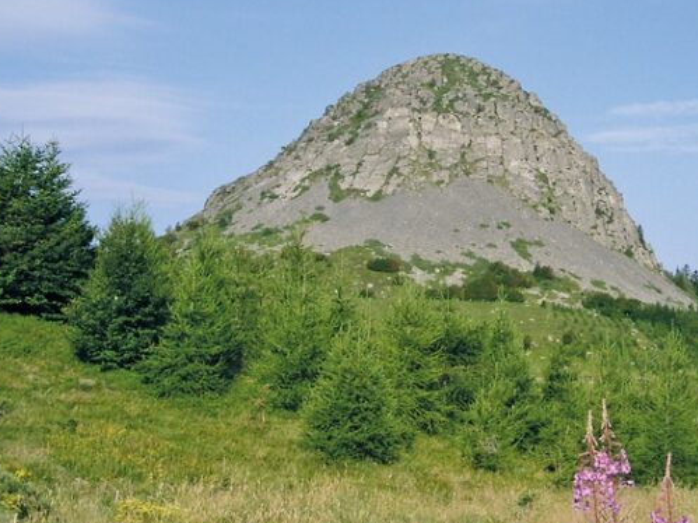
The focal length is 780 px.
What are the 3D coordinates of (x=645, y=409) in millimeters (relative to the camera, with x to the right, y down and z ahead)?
(10889, 5421, 28862)

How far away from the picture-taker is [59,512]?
834 centimetres

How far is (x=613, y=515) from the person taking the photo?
415cm

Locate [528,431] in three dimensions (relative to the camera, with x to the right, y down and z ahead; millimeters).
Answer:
(6391, 6069, 27997)

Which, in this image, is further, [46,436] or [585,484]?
[46,436]

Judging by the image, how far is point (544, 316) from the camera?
67.1m

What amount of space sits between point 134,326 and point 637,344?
142 feet

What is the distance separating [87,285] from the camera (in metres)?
32.2

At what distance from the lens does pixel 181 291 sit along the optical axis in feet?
100

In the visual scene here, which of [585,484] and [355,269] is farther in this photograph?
[355,269]

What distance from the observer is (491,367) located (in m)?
30.2

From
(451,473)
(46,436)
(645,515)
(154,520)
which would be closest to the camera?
(154,520)

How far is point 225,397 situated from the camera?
98.6ft

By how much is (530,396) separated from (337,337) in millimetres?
7608

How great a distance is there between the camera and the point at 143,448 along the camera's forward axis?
2190 centimetres

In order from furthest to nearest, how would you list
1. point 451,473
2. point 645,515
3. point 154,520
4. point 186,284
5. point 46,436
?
point 186,284 → point 451,473 → point 46,436 → point 645,515 → point 154,520

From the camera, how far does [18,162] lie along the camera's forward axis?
119ft

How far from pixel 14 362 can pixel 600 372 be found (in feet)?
73.7

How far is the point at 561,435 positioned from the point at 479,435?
10.4ft

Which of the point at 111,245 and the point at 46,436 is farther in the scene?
the point at 111,245

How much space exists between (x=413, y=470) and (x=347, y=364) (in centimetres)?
403

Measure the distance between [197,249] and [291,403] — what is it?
8.46 metres

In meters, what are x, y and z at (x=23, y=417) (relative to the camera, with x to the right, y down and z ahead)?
(-9.71, 4.65, 23.14)
